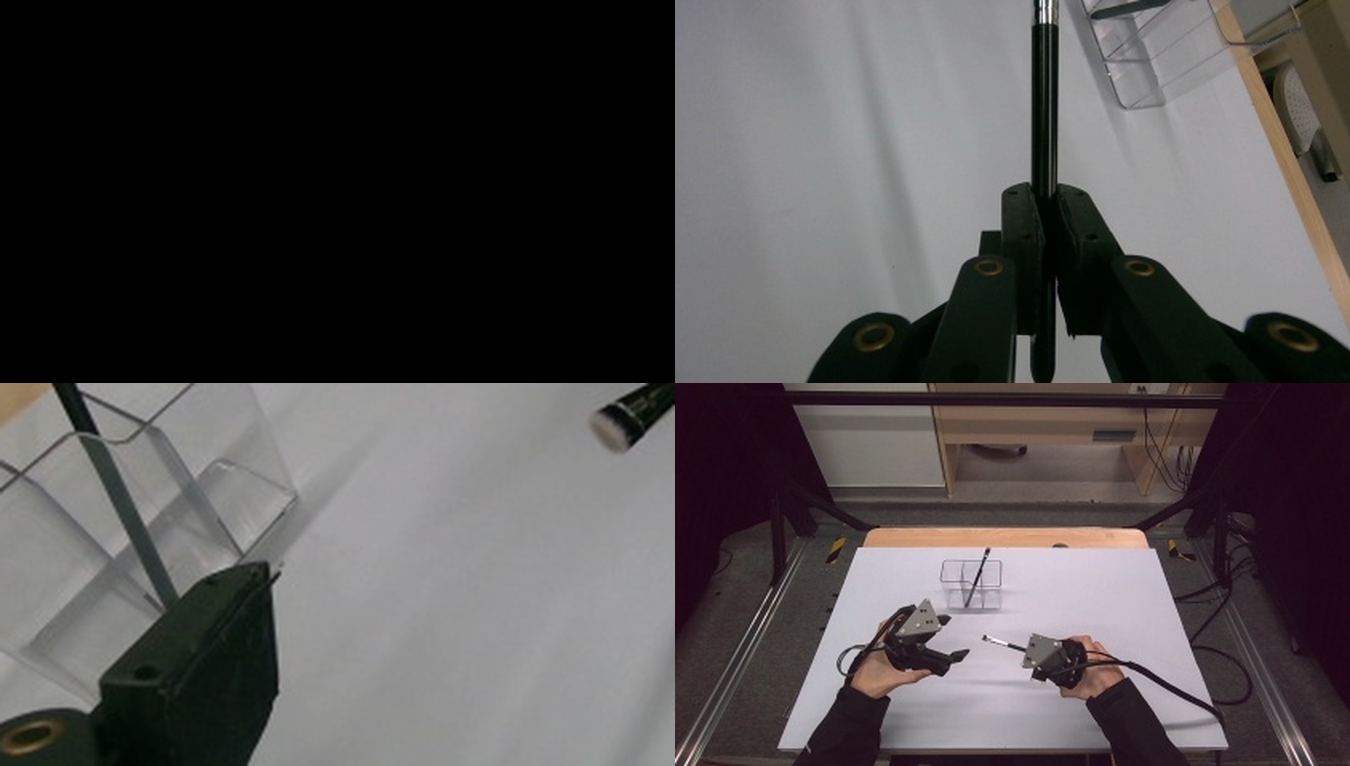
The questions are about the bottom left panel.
Let me know whether the holder at pixel (84, 530) is farther from the camera than 40 cm. -> No
Farther one, the point at (178, 632) or the point at (114, 436)? -> The point at (114, 436)
Guess how far the point at (56, 511) is from the lens. -> 19.4 cm
What's the range from the camera to the point at (566, 508)? -> 25.1 cm
What is the depth value of the point at (563, 511)? -> 25.0 cm
What's the straight distance from the holder at pixel (84, 530) over to the point at (178, 632)? -> 14.0 cm
Please report the distance between the lens and the point at (321, 657). -> 24.1 cm
